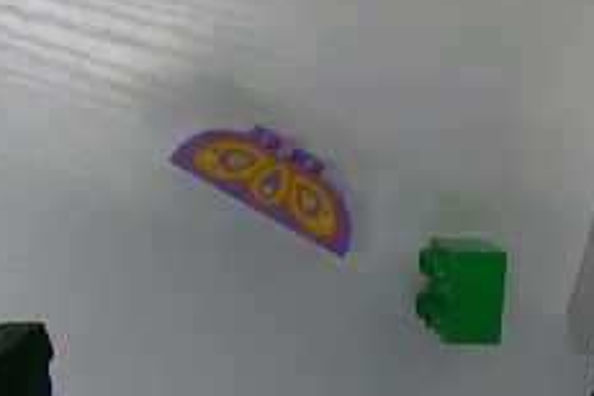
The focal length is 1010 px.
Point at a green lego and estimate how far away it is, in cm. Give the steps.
Pixel: (464, 302)
Edge pixels: (458, 343), (464, 241)
Size in the image = sqrt((464 - 458)^2 + (343 - 241)^2) = 102 px
Physical size: about 3.4 cm
Depth = focal length * physical size / size in the image = 1010 * 3.4 / 102 = 33.7 cm
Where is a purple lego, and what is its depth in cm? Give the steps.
Pixel: (245, 165)
Edge pixels: (198, 134), (349, 218)
Size in the image = sqrt((349 - 198)^2 + (218 - 134)^2) = 173 px
Physical size: about 5.4 cm
Depth = focal length * physical size / size in the image = 1010 * 5.4 / 173 = 31.5 cm
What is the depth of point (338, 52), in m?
0.347
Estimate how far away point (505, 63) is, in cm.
35.6
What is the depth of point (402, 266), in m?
0.361
